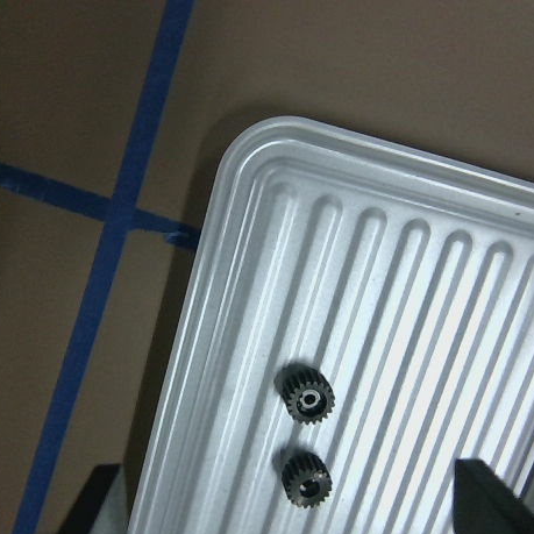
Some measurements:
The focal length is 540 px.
If the robot shifts sideways to the camera's left, does it go away from or toward the ribbed metal tray located at column 438, row 284?
Away from
Should the camera swing left or right to bring the ribbed metal tray located at column 438, row 284 toward the centre of the view?
Right
